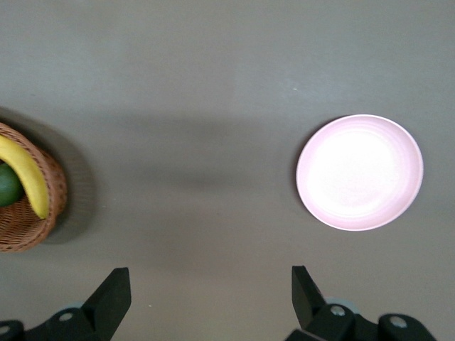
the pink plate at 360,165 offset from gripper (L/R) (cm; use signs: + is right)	+23.6
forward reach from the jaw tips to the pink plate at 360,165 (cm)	30.4
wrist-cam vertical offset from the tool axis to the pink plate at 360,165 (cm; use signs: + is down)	-3.6
